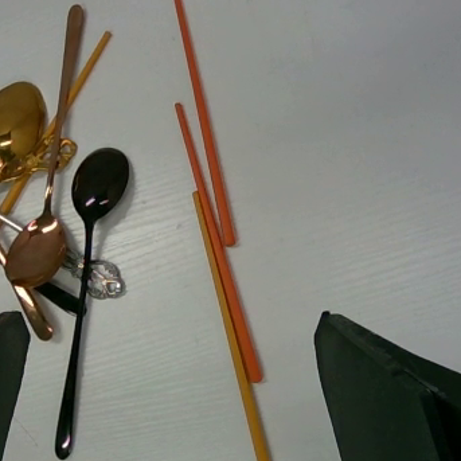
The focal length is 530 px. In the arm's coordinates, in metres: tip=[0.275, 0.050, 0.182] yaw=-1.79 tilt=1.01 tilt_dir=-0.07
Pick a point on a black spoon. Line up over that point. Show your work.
Black spoon: at (86, 273)
Spot straight below the gripper: (243, 325)
Gap right in the picture ≈ -0.102 m
Gap up in the picture ≈ 0.035 m
Picture right, in the arm's axes = (cos(yaw), sin(yaw)) = (cos(-1.79), sin(-1.79)) = (-0.217, -0.976)
Picture up, in the arm's axes = (-sin(yaw), cos(yaw)) = (0.976, -0.217)
Move = gap right × picture right + gap up × picture up = -0.102 × (-0.217, -0.976) + 0.035 × (0.976, -0.217) = (0.056, 0.092) m
New position = tip + move = (0.275, 0.050) + (0.056, 0.092) = (0.331, 0.142) m
Distance to move = √(0.056² + 0.092²) = 0.108 m
Already lined up (within 0.02 m)? 0.108 ≥ 0.02, so no
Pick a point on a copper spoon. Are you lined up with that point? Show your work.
Copper spoon: at (36, 253)
Spot straight below the gripper: (243, 325)
Gap right in the picture ≈ -0.128 m
Gap up in the picture ≈ 0.046 m
Picture right, in the arm's axes = (cos(yaw), sin(yaw)) = (cos(-1.79), sin(-1.79)) = (-0.217, -0.976)
Picture up, in the arm's axes = (-sin(yaw), cos(yaw)) = (0.976, -0.217)
Move = gap right × picture right + gap up × picture up = -0.128 × (-0.217, -0.976) + 0.046 × (0.976, -0.217) = (0.073, 0.115) m
New position = tip + move = (0.275, 0.050) + (0.073, 0.115) = (0.348, 0.165) m
Distance to move = √(0.073² + 0.115²) = 0.136 m
Lined up (within 0.02 m)? 0.136 ≥ 0.02, so no
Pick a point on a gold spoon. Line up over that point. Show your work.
Gold spoon: at (7, 122)
Spot straight below the gripper: (243, 325)
Gap right in the picture ≈ -0.159 m
Gap up in the picture ≈ 0.141 m
Picture right, in the arm's axes = (cos(yaw), sin(yaw)) = (cos(-1.79), sin(-1.79)) = (-0.217, -0.976)
Picture up, in the arm's axes = (-sin(yaw), cos(yaw)) = (0.976, -0.217)
Move = gap right × picture right + gap up × picture up = -0.159 × (-0.217, -0.976) + 0.141 × (0.976, -0.217) = (0.172, 0.125) m
New position = tip + move = (0.275, 0.050) + (0.172, 0.125) = (0.447, 0.175) m
Distance to move = √(0.172² + 0.125²) = 0.213 m
Already lined up (within 0.02 m)? 0.213 ≥ 0.02, so no
